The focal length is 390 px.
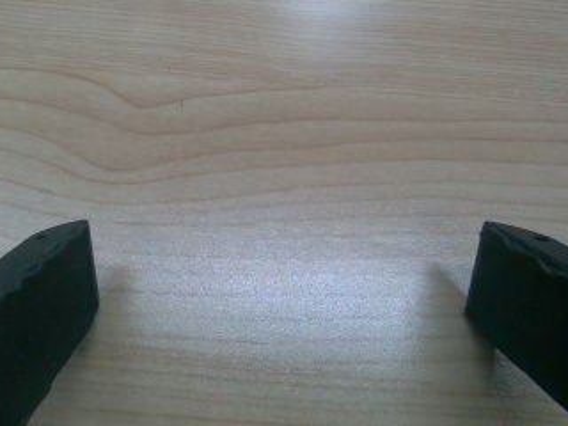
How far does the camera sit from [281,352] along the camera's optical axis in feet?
0.355

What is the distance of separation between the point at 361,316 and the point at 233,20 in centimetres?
12.5

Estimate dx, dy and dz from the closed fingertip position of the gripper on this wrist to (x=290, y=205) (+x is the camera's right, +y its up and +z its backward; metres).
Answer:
(0.004, 0.009, -0.014)

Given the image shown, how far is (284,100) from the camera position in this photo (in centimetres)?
14.3

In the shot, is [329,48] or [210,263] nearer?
[210,263]

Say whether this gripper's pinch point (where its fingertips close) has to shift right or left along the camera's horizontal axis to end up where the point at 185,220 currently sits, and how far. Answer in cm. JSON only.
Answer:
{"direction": "left", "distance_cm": 3.0}

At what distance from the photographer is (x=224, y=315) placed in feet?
0.363

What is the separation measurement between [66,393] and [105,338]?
1.6 centimetres

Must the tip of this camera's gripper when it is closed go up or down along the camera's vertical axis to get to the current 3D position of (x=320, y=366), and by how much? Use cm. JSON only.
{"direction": "down", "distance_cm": 3.6}

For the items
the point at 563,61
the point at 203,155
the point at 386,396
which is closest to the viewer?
the point at 386,396

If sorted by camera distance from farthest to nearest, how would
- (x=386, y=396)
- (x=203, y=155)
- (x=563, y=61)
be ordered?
(x=563, y=61) > (x=203, y=155) > (x=386, y=396)

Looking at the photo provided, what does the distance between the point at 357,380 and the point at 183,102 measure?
10.8cm

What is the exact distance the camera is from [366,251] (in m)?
0.123

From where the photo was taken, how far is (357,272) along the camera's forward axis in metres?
0.120

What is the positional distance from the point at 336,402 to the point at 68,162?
0.112 metres

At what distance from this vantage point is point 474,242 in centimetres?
12.9

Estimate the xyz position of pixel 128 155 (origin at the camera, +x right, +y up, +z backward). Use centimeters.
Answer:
(-5.3, 2.0, -12.8)

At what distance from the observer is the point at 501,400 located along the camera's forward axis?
10.9 centimetres

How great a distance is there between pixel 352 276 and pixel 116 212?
0.077m

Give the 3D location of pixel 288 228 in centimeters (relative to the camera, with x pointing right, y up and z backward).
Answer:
(0.1, -0.5, -12.3)

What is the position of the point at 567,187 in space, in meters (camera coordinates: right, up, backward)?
(0.095, 0.009, -0.140)

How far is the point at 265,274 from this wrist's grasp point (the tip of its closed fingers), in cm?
1.3

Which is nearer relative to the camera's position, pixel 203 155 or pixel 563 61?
pixel 203 155

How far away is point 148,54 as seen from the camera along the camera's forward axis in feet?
0.478

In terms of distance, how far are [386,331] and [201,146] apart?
0.083 m

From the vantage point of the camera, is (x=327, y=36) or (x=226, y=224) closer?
(x=226, y=224)

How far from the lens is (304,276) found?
11.8 cm
